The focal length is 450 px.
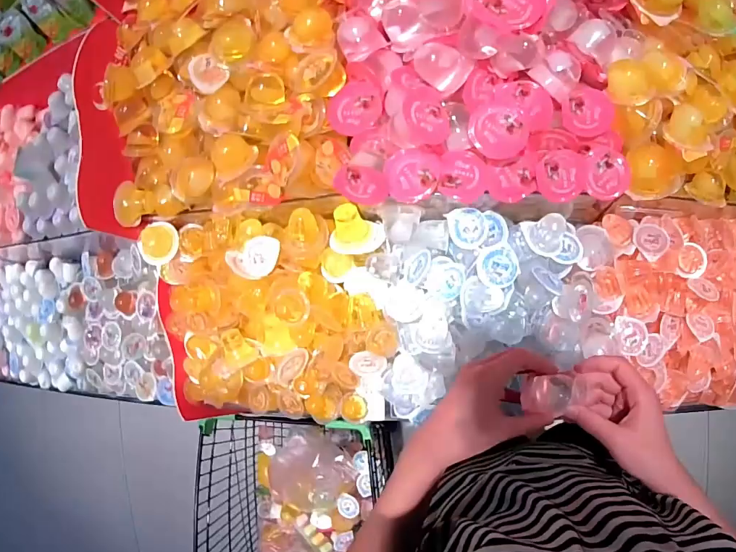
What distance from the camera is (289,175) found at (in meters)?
0.45

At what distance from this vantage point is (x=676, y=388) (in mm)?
503

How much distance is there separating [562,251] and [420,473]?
292 mm

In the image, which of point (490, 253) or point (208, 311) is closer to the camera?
point (490, 253)

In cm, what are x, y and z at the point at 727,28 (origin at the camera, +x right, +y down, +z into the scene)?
(37.6, -30.0, 31.8)

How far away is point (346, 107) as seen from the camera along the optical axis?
0.44 meters

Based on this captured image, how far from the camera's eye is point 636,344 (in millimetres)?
487

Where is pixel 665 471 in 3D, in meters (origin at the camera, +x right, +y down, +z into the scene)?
(0.272, 0.179, 0.317)

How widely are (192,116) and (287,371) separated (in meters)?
0.34

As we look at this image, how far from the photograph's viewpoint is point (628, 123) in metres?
0.39

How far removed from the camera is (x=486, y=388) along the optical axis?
387 millimetres

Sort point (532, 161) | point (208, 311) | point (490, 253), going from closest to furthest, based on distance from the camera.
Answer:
point (532, 161), point (490, 253), point (208, 311)

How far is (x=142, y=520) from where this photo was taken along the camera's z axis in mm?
1643

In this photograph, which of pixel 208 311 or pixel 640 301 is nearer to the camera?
pixel 640 301

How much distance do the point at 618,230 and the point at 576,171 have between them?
135 mm

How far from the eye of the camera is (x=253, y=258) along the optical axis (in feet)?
1.77

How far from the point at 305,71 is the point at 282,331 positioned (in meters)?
0.31

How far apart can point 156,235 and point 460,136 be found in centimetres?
39.0

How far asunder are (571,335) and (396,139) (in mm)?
313

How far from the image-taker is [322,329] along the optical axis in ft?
1.88

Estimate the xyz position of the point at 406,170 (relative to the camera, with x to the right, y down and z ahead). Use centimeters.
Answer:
(3.7, -10.8, 44.6)

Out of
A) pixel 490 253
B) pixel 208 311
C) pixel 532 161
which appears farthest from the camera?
pixel 208 311
